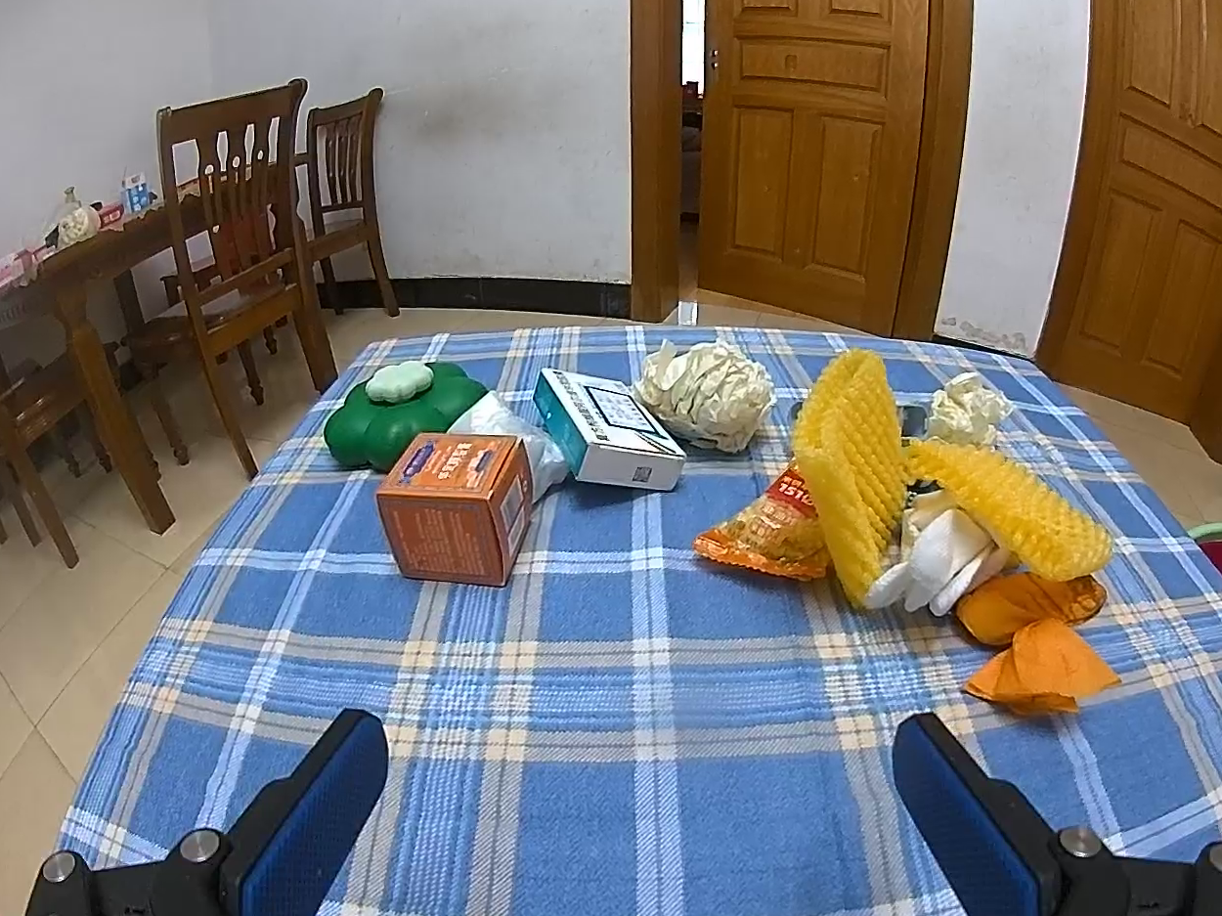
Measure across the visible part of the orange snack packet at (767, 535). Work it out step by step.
Actual size: about 3.8 cm
Edge pixels: (745, 507), (804, 581)
Apparent size = sqrt((804 - 745)^2 + (581 - 507)^2) = 95 px
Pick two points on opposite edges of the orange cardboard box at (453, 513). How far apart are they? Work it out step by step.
Actual size: about 6.0 cm
Edge pixels: (451, 582), (457, 434)
Apparent size = sqrt((457 - 451)^2 + (582 - 434)^2) = 148 px
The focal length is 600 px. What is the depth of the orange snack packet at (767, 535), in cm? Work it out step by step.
Depth = focal length * actual size / apparent size = 600 * 3.8 / 95 = 24.0 cm
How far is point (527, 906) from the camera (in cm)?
14.1
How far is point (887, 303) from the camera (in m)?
1.786
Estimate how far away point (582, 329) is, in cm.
43.4
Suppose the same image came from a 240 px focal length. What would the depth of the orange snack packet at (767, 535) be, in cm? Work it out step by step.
Depth = focal length * actual size / apparent size = 240 * 3.8 / 95 = 9.6 cm
